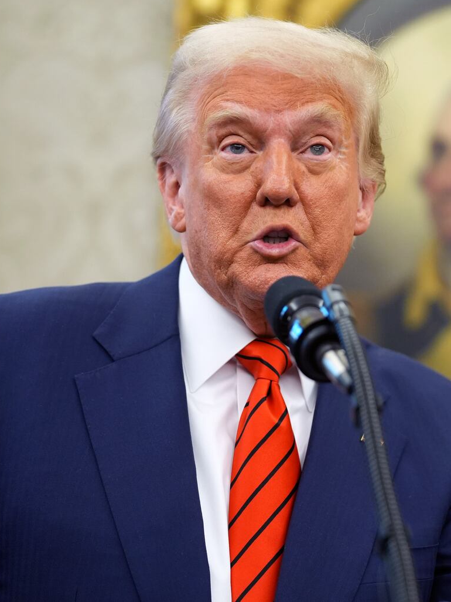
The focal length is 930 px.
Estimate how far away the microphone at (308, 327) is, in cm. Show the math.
Opposite edges: (284, 277), (323, 383)
Real size across the line of sight ≈ 13.4 cm
Size in the image = √((323 − 284)² + (383 − 277)²) = 113 px
Distance = focal length × real size ÷ size in the image = 930 × 13.4 ÷ 113 = 110.3 cm
